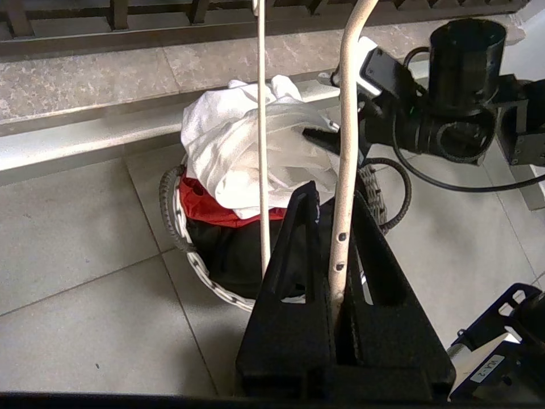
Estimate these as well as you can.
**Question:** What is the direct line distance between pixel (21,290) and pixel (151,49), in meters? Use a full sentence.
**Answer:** The real-world distance between pixel (21,290) and pixel (151,49) is approximately 0.525 meters.

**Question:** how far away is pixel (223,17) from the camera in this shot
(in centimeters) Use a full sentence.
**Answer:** The z-distance from the camera to pixel (223,17) is 68.2 centimeters.

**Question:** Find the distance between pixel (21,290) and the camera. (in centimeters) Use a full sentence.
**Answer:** The z-distance from the camera to pixel (21,290) is 73.9 centimeters.

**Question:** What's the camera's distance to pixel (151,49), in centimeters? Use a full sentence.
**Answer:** The range from the camera to pixel (151,49) is 66.4 centimeters.

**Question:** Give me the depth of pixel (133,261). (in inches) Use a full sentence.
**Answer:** The camera is separated from pixel (133,261) by 32.9 inches.

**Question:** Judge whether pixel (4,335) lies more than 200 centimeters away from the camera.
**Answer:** no

